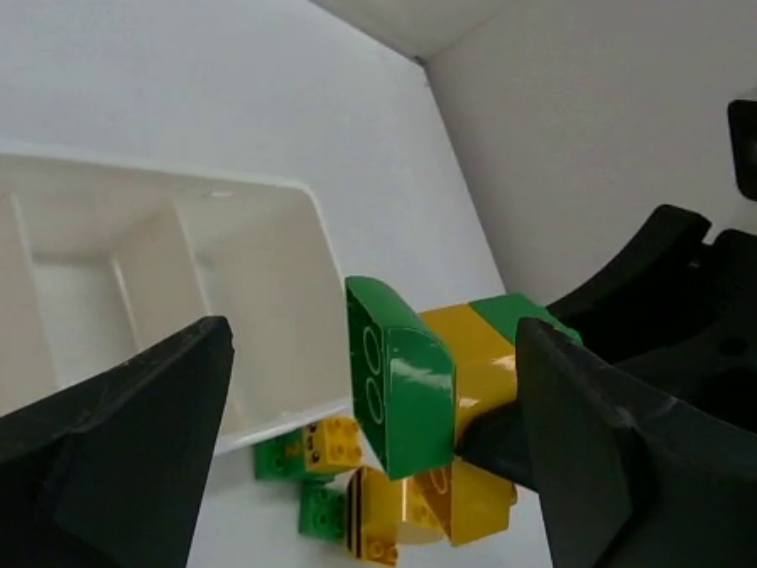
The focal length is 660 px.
Side of the yellow brick seen at column 330, row 440 the gripper is on (as seen in the image): right
If the robot picked up the white three-compartment plastic tray seen at column 26, row 267, it would carry it to the yellow brick seen at column 330, row 440 by moving it to the right in the frame.
The green brick seen at column 401, row 364 is placed, relative to the white three-compartment plastic tray seen at column 26, row 267, to the right in this shot.
